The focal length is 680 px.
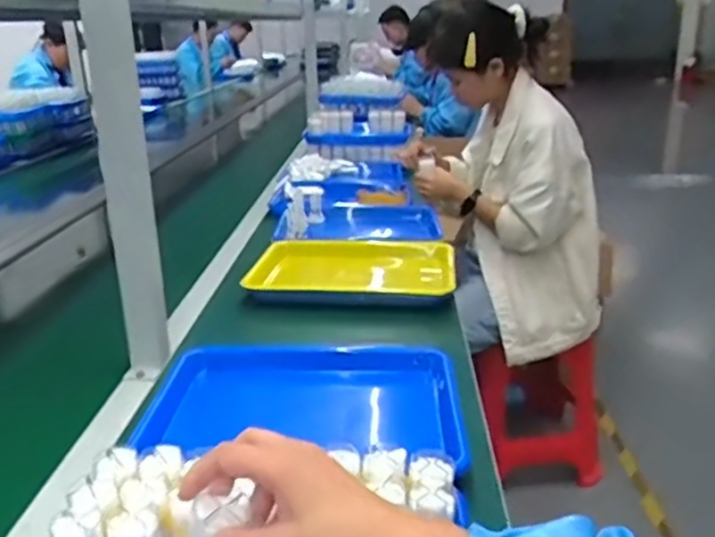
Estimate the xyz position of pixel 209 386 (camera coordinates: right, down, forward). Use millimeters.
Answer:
(-191, 153, 879)

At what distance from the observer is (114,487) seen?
21.26 inches

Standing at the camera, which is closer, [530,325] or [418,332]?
[418,332]

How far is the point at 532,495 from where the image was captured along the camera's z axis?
1.868 metres

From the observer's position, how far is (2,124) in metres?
2.464

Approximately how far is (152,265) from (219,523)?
20.08 inches

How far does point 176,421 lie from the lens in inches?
34.24

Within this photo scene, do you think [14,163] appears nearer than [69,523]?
No

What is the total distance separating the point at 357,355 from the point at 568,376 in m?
1.281

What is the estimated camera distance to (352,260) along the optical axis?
1286 millimetres

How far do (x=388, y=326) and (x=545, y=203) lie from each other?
74.3 centimetres

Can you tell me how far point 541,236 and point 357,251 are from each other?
1.976 feet

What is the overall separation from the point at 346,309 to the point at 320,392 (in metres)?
0.209

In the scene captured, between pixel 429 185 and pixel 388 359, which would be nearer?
pixel 388 359

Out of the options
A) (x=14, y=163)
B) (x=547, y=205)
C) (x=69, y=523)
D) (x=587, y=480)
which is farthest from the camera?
(x=14, y=163)

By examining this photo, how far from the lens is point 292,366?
888mm

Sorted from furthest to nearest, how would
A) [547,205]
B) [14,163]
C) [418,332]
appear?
[14,163] → [547,205] → [418,332]

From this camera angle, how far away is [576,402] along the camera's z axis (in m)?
2.062

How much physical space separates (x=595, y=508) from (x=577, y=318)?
2.000 feet

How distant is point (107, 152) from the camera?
825 mm

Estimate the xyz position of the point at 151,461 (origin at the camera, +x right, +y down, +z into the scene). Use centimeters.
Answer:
(-17.3, 16.2, 57.1)

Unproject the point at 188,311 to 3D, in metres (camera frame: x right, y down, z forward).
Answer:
(-0.351, 0.090, 1.414)

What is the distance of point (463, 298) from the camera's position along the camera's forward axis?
1704 mm
